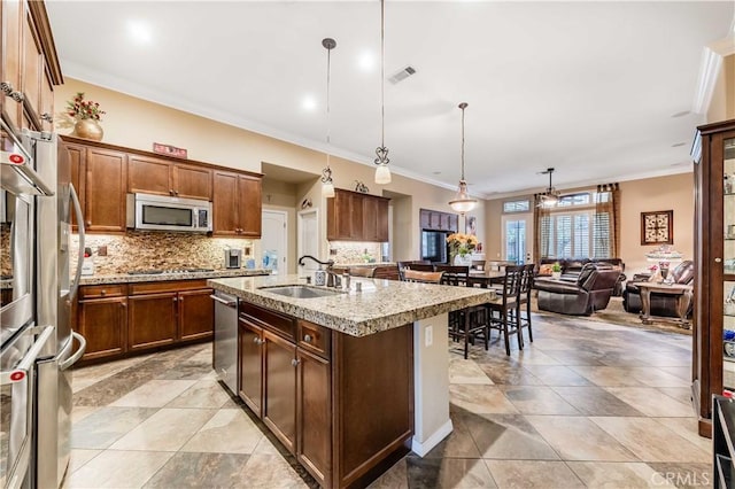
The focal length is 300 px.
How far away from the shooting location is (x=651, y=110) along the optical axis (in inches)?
164

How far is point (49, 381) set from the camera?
1311 millimetres

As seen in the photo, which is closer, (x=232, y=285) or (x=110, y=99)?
(x=232, y=285)

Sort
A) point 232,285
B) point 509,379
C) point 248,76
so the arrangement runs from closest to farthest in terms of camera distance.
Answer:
1. point 232,285
2. point 509,379
3. point 248,76

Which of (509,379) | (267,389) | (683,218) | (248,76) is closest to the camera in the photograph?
(267,389)

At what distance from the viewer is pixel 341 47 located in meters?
2.86

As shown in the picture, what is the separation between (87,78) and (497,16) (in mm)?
4168

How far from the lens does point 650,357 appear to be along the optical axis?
3.36 meters

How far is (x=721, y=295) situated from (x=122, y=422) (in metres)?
4.10

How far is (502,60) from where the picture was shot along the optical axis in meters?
3.06

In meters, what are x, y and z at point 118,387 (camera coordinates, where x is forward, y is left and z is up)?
(2.60, 2.14, -1.23)

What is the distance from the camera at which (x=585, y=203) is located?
8.61 m

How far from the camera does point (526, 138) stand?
523cm

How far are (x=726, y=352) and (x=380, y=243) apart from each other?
535 centimetres

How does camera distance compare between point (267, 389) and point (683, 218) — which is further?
point (683, 218)

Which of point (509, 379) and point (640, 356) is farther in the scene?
point (640, 356)

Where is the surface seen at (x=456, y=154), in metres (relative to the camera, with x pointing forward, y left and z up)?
(6.13, -1.80, 1.83)

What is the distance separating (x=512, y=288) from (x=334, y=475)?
3.04 metres

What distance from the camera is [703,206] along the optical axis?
2000 mm

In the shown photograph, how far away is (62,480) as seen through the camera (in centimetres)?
155

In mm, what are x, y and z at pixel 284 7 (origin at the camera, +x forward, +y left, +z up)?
(2398, 661, 1882)

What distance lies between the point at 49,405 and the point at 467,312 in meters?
3.13

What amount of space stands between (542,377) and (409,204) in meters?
5.22
